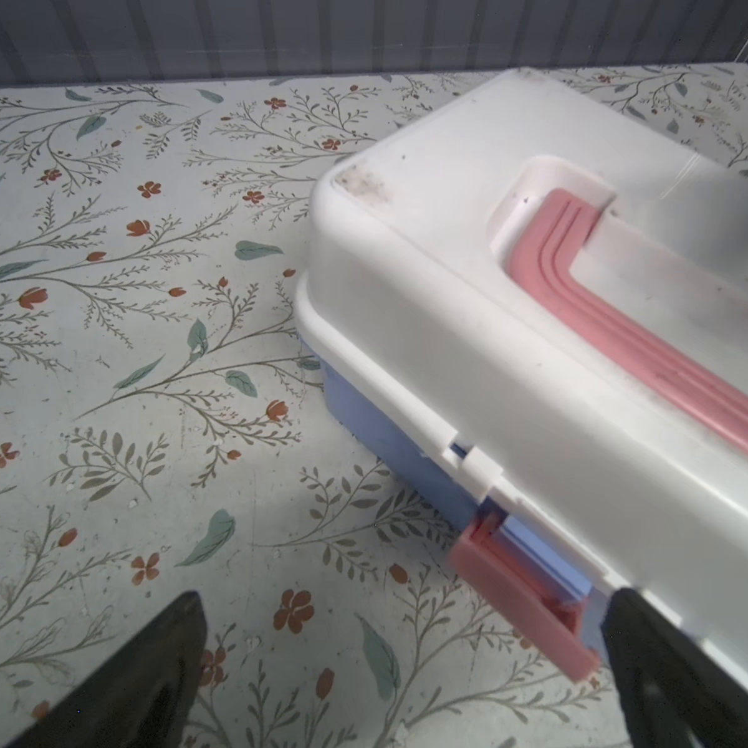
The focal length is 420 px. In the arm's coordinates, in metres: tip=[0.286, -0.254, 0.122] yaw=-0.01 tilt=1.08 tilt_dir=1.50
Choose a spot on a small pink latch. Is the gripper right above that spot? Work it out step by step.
Small pink latch: at (548, 621)
Spot straight below the gripper: (374, 653)
Offset right in the picture ≈ 0.049 m
Offset up in the picture ≈ 0.003 m
Picture right, in the arm's axes = (cos(yaw), sin(yaw)) = (cos(-0.01), sin(-0.01)) = (1.000, -0.010)
Picture up, in the arm's axes = (-sin(yaw), cos(yaw)) = (0.010, 1.000)
Move = offset right * picture right + offset up * picture up = 0.049 * (1.000, -0.010) + 0.003 * (0.010, 1.000) = (0.049, 0.003) m
Goal = tip + move = (0.286, -0.254) + (0.049, 0.003) = (0.335, -0.251) m
Distance to move = sqrt(0.049^2 + 0.003^2) = 0.049 m
Lined up (within 0.02 m)? 0.049 >= 0.02, so no
